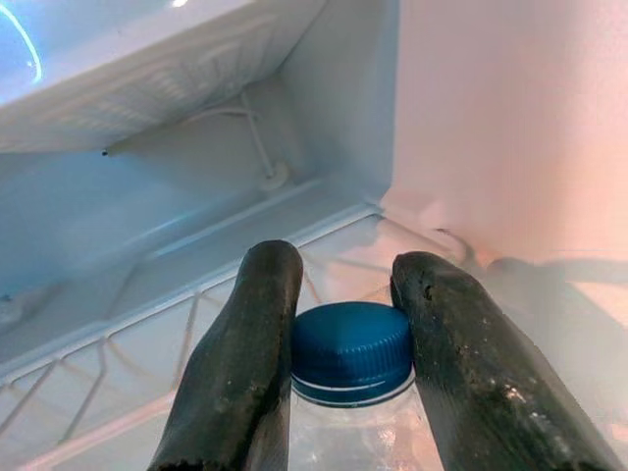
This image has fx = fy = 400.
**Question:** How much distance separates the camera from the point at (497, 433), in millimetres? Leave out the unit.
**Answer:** 57

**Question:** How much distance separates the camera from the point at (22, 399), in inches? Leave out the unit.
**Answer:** 8.9

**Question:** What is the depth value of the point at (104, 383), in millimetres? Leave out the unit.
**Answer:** 225

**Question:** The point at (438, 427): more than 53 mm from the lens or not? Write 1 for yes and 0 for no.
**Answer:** 1

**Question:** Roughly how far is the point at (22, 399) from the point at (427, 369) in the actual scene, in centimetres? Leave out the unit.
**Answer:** 25.0

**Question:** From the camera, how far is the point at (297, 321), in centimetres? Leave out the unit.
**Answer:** 8.9

